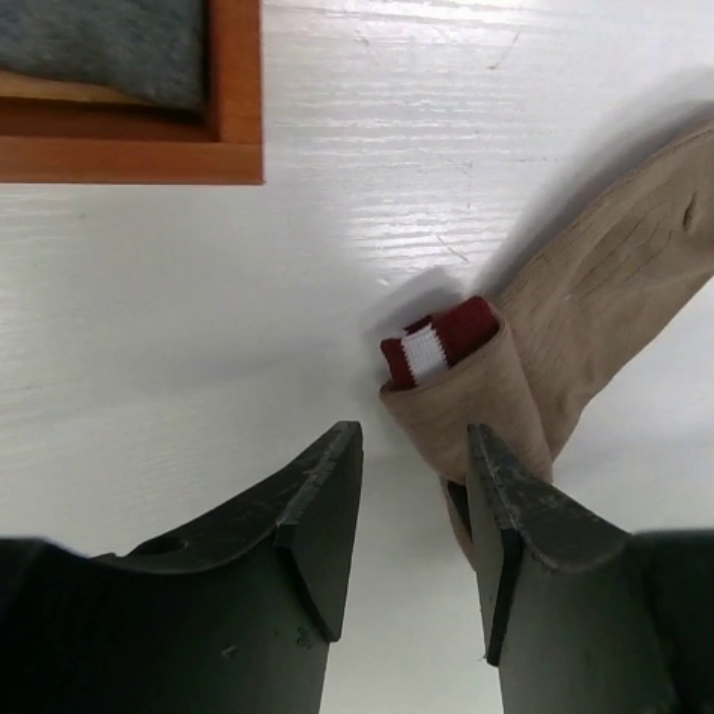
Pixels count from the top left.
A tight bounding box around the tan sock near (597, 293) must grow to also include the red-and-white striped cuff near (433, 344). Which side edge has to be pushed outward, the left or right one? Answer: left
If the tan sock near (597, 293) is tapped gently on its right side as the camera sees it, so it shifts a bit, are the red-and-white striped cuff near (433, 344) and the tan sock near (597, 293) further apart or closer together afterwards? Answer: closer together
